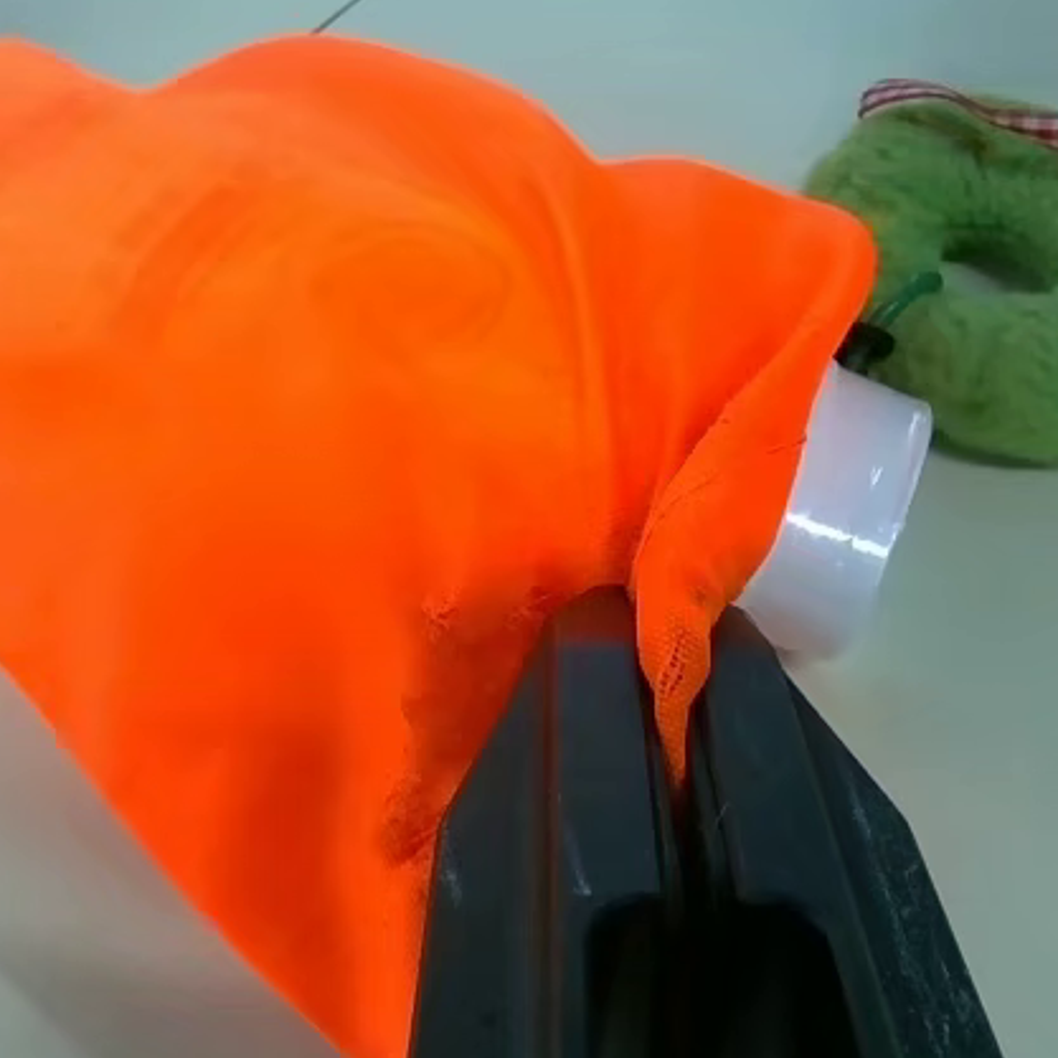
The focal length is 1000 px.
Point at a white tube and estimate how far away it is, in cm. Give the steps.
Pixel: (810, 594)
Endpoints: (787, 650), (889, 390)
Size in pixels = sqrt((889 - 787)^2 + (650 - 390)^2) = 279 px
Physical size ≈ 3.4 cm
Distance from the camera = focal length * physical size / size in pixels = 1000 * 3.4 / 279 = 12.2 cm
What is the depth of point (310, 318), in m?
0.114
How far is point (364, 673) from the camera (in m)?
0.097
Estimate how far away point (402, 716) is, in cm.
9.5
